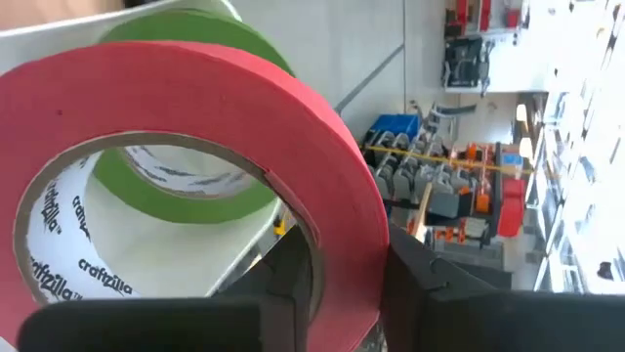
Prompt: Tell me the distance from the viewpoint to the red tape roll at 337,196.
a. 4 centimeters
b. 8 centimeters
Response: b

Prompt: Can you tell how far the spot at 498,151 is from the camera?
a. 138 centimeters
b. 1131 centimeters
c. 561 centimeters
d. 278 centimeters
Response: d

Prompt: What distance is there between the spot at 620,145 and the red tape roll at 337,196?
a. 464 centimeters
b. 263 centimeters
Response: a

